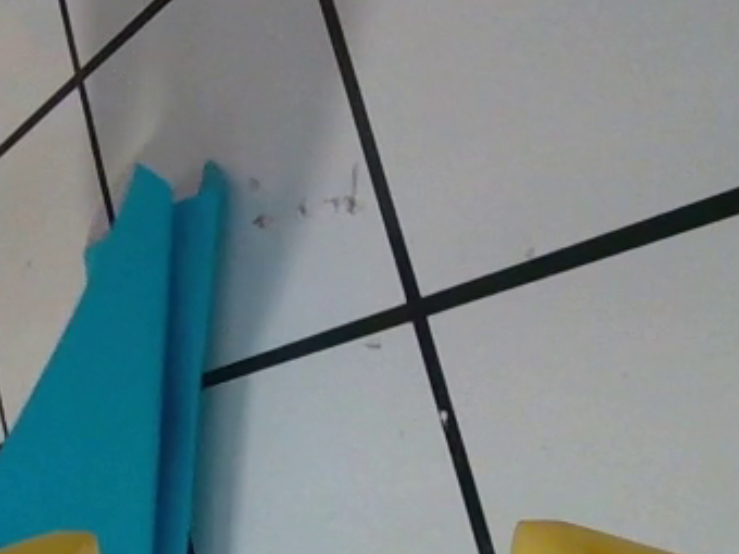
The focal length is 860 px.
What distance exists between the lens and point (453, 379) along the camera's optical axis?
17.4 cm

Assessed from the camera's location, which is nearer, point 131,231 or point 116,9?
point 131,231

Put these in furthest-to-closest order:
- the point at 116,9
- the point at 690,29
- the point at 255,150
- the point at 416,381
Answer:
the point at 116,9 > the point at 255,150 > the point at 416,381 > the point at 690,29

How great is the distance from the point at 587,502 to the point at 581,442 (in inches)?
0.43

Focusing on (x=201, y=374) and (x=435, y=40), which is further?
(x=201, y=374)

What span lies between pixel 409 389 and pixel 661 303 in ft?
0.19

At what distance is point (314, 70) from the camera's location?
0.19 m

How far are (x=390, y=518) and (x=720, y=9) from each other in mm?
117

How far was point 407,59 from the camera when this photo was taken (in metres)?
0.17

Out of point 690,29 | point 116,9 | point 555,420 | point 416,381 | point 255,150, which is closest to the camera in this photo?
point 690,29

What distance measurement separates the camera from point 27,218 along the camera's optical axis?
0.28 meters

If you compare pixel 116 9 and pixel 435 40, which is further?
pixel 116 9

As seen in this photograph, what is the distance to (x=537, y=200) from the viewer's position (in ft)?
0.52

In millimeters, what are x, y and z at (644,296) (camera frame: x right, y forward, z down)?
(45, 147, 3)

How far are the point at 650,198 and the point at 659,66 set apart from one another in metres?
0.02

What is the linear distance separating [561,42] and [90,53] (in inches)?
6.06

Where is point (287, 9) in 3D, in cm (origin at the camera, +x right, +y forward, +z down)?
(-1.9, 19.4, -6.1)

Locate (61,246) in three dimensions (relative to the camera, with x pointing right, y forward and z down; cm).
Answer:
(-9.9, 26.9, -1.0)

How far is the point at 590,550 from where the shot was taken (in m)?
0.08

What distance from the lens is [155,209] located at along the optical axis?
22.2cm

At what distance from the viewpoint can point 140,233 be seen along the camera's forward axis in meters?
0.22

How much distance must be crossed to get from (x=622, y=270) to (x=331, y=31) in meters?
0.08

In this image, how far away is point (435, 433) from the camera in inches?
6.99
